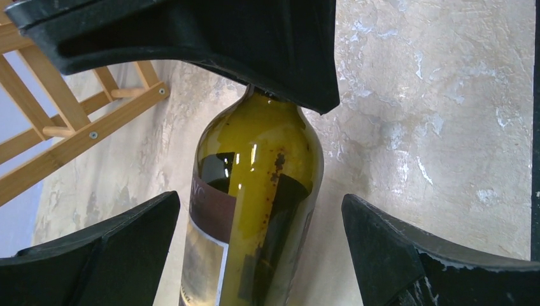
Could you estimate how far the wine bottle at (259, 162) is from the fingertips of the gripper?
0.029 m
